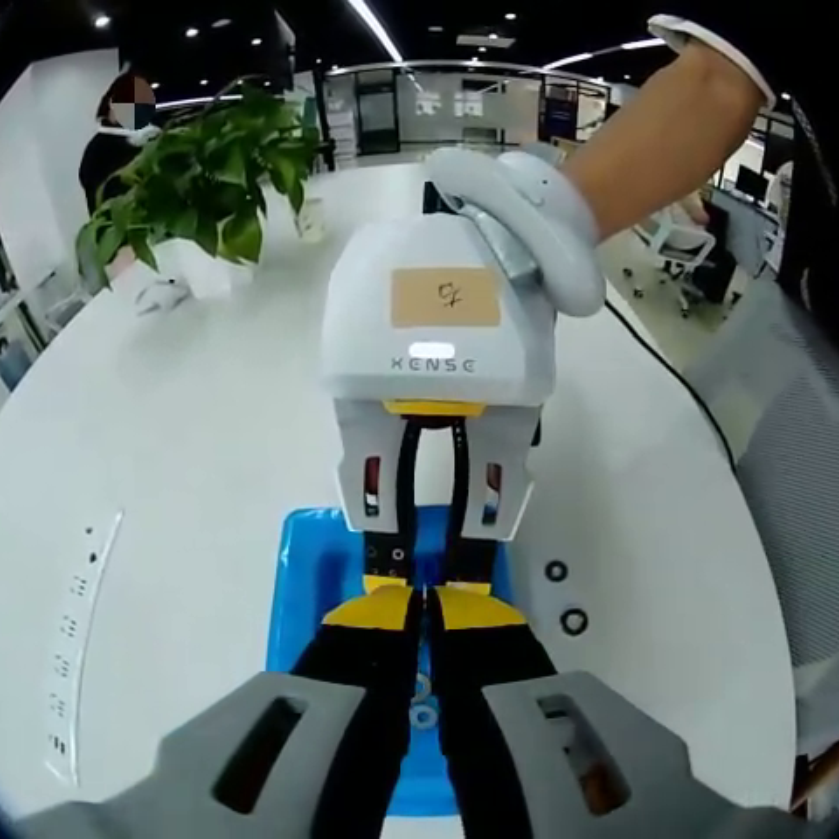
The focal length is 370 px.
Query: The tan label or the blue container: which one is nearer the camera?
Result: the tan label
Query: I need the length of the tan label.
Result: 2.5 cm
Query: Could you tell me how far apart the blue container @ (318, 551) and the tan label @ (427, 296) really are?
Result: 19.0 cm
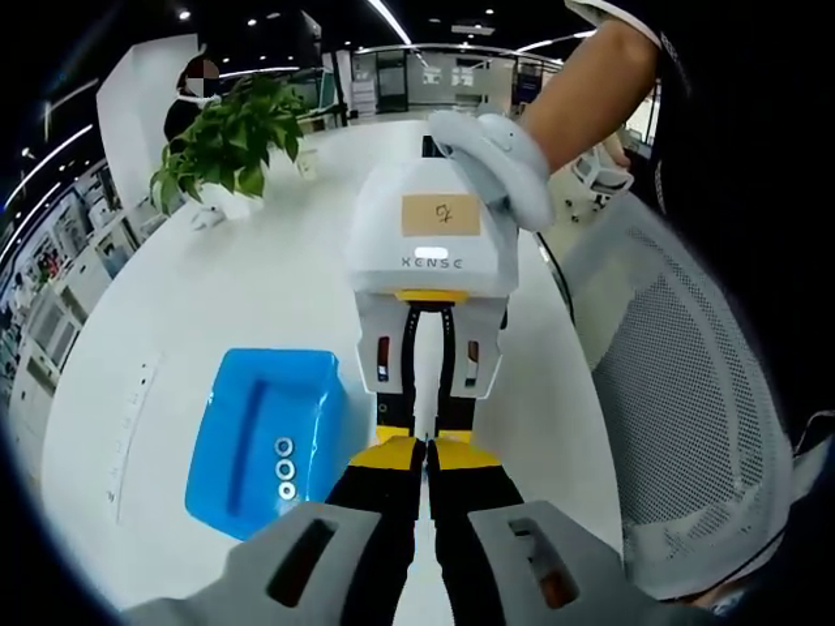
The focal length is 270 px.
Query: The tan label or the blue container: which one is nearer the camera?
Result: the tan label
Query: Could you tell me how far apart the tan label @ (431, 214) and the blue container @ (270, 394) really are?
Result: 25.0 cm
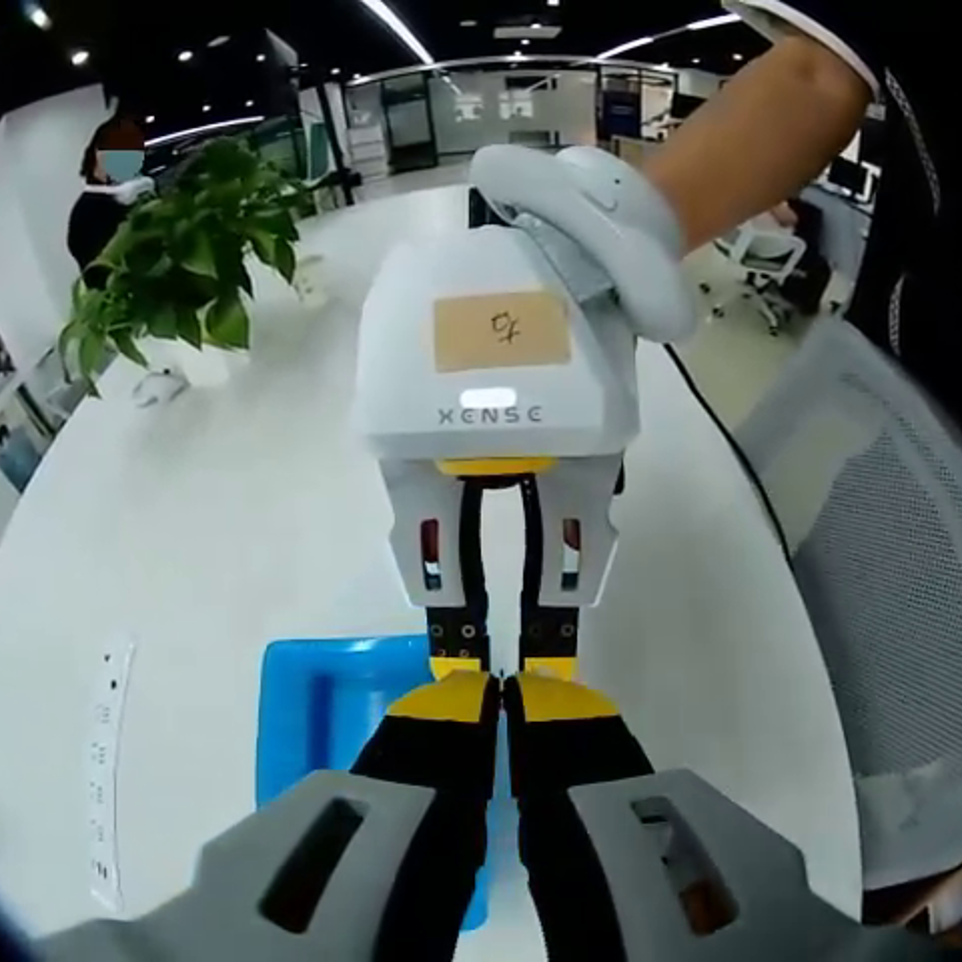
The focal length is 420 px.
Query: The tan label or the blue container: which one is nearer the camera?
Result: the tan label
Query: Could you tell me how far apart the blue container @ (327, 692) and the tan label @ (484, 331) really are?
Result: 26.0 cm
